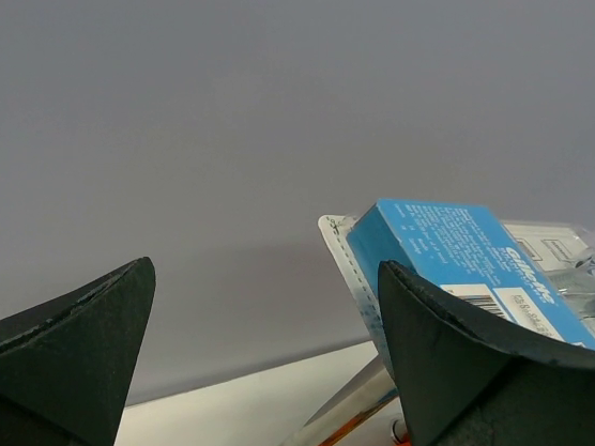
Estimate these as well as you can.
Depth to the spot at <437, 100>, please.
295 millimetres from the camera.
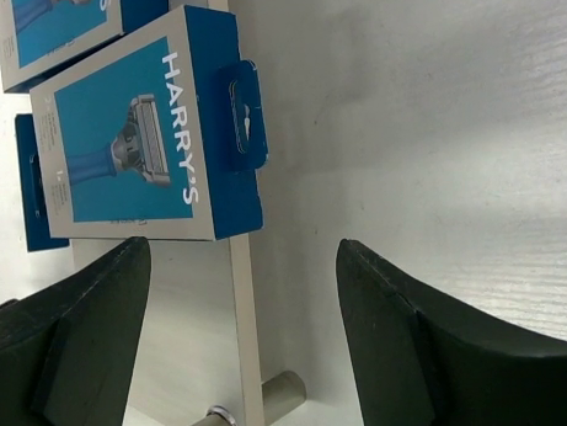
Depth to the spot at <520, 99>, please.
220 millimetres from the camera.
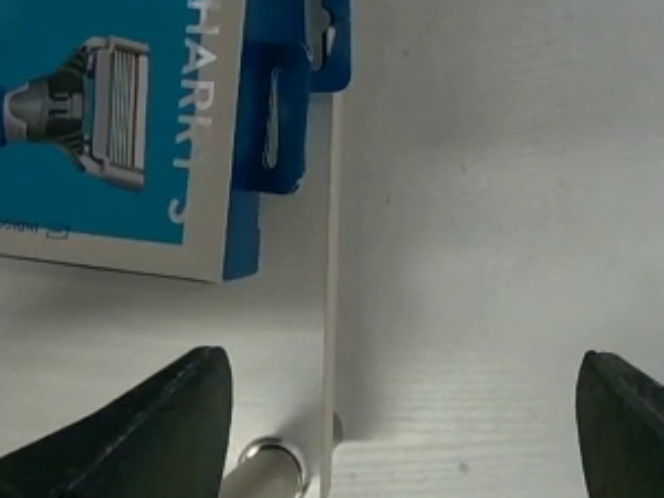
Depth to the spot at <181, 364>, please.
138 millimetres from the camera.
